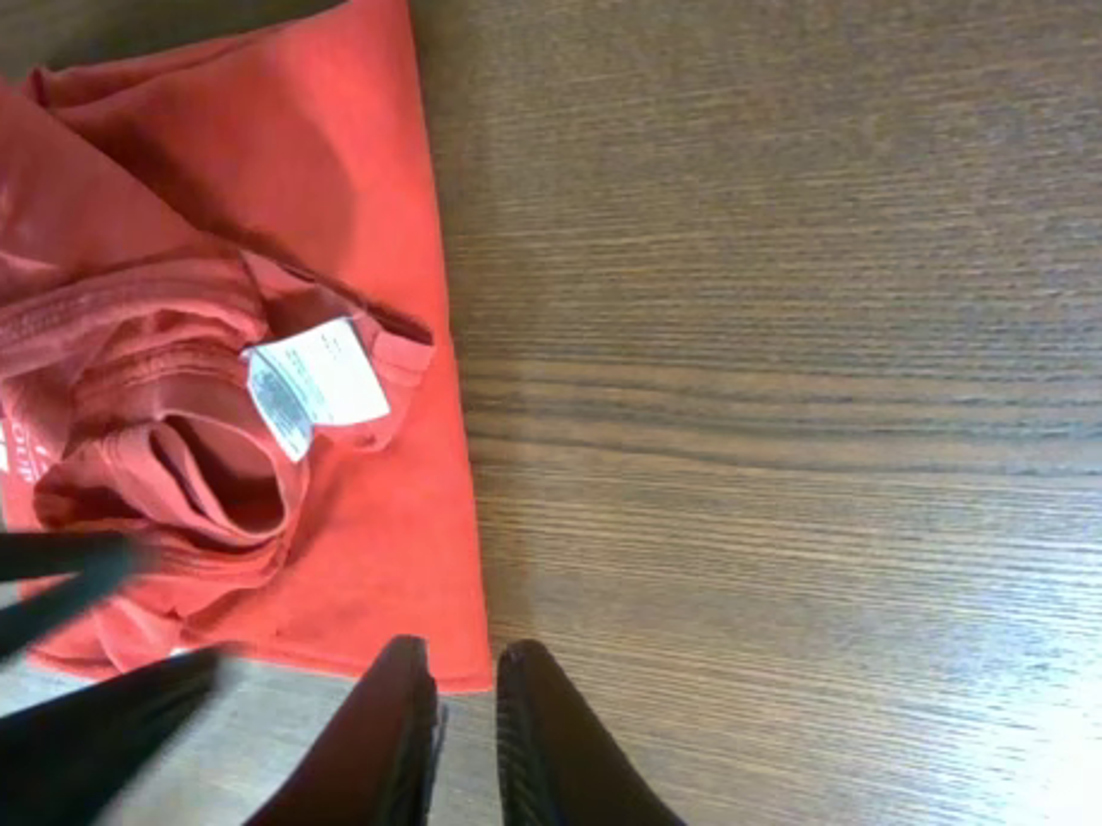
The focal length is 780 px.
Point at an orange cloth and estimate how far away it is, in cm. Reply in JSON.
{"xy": [188, 190], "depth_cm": 27.9}
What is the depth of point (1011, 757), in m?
0.220
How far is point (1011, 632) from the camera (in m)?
0.213
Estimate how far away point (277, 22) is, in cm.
26.8
